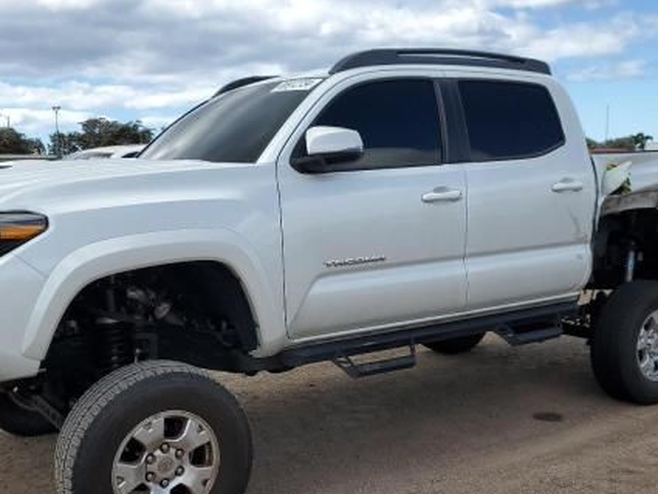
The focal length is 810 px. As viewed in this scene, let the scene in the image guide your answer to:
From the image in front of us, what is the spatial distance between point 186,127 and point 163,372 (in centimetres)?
196

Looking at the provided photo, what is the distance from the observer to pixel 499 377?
644 centimetres

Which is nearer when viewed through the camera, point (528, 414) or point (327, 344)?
point (327, 344)

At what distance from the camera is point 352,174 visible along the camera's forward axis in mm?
4098

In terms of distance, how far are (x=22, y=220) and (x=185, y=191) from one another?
0.73 meters

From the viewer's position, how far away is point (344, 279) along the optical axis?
406 cm

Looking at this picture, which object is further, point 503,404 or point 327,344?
point 503,404

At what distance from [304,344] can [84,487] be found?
51.9 inches

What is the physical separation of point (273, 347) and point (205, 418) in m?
0.58

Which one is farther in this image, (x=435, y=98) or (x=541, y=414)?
(x=541, y=414)

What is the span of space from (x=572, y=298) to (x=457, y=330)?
3.32 ft

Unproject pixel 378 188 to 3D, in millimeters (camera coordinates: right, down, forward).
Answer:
(250, -297, 4159)

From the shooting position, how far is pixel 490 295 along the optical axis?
4.68m

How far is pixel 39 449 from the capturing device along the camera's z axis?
15.6ft

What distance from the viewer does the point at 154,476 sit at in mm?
3381

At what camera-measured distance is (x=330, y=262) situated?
13.0 ft

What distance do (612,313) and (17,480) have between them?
385cm

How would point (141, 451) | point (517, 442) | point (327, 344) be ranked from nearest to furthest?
1. point (141, 451)
2. point (327, 344)
3. point (517, 442)

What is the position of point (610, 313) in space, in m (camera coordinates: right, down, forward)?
(1.88, 0.45, 5.47)

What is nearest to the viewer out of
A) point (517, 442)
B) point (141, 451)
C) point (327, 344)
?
point (141, 451)

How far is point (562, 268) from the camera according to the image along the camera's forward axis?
16.4 feet

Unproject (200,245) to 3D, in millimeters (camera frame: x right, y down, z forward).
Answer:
(-562, -7, 3530)

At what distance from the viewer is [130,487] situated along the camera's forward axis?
3.30 metres
